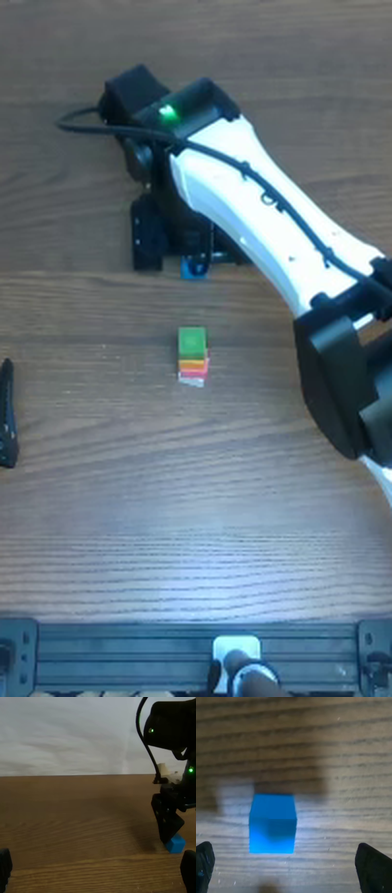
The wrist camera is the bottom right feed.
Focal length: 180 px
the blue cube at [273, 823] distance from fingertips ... 2 cm
